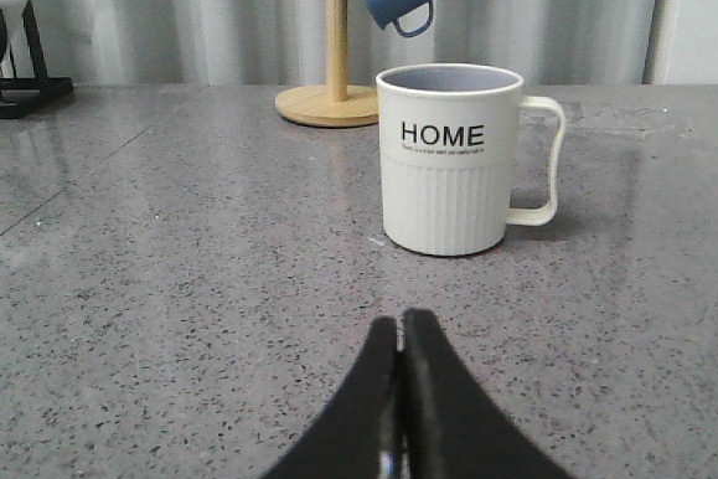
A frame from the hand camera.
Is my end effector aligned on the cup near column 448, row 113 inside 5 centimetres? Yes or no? Yes.
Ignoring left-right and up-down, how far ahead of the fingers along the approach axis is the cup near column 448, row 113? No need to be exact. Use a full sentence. The along-axis distance from the fingertips to the cup near column 448, row 113 works out to 21 centimetres.
